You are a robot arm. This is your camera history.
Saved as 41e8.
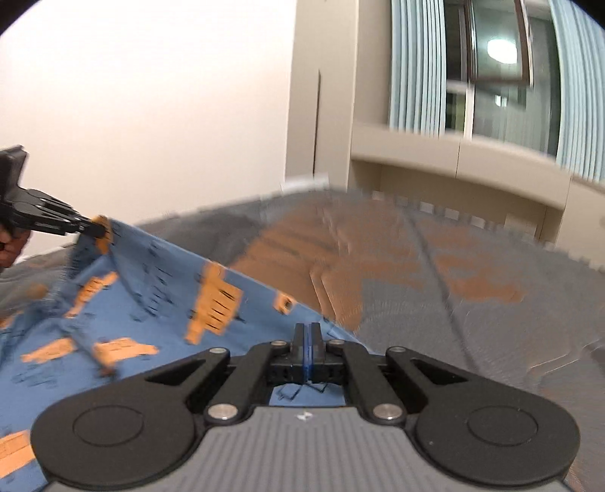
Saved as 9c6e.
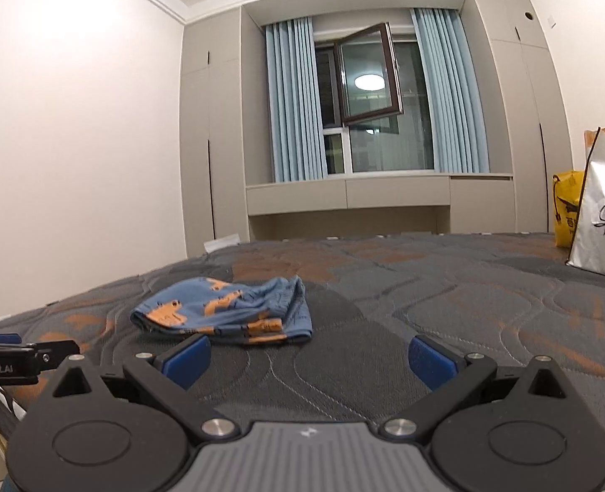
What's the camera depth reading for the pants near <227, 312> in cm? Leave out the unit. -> 39.7
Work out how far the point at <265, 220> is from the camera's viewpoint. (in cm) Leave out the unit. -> 236.1
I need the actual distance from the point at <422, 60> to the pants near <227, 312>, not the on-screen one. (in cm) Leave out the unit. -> 262.8
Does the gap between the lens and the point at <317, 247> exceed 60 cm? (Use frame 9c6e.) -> yes
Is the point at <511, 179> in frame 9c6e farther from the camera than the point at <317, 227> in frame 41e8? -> yes
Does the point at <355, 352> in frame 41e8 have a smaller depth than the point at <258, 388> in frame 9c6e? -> yes
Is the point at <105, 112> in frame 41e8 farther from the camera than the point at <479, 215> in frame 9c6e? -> no
